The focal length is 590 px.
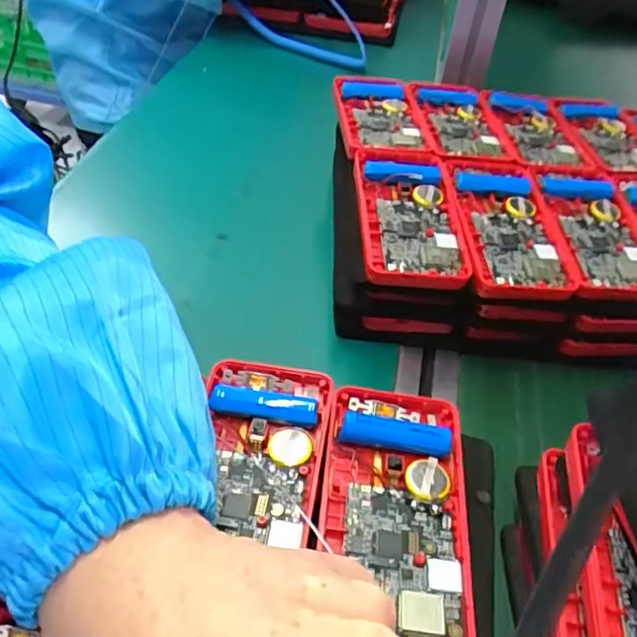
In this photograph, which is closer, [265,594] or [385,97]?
[265,594]

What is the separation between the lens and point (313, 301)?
102.0 cm

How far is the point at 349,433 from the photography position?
0.891ft

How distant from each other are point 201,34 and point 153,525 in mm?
787

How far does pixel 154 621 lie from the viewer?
0.147 meters

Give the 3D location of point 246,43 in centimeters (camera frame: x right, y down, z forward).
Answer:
(-9.5, -36.6, 78.5)

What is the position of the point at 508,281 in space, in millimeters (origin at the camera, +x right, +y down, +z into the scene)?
(112, -22, 348)

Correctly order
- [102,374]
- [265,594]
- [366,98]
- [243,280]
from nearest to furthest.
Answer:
[265,594] < [102,374] < [366,98] < [243,280]

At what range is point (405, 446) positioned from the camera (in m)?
0.271

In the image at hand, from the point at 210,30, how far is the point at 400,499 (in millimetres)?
710

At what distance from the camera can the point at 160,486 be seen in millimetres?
173

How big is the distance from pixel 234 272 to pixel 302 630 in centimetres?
101.0

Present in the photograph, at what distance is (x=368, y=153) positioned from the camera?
40.9 centimetres

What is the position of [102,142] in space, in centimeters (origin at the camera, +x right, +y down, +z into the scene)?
(-36.8, -29.9, 100.6)

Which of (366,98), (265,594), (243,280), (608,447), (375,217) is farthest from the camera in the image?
(243,280)

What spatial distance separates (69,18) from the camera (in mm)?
882

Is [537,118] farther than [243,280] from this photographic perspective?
No

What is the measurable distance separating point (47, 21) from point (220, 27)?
1.133 feet

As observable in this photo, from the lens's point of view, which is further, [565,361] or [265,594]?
[565,361]

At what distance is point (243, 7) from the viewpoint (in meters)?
0.758

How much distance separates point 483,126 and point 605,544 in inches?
13.15

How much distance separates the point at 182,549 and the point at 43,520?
0.038 m

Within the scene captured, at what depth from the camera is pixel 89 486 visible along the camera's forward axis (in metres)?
0.164
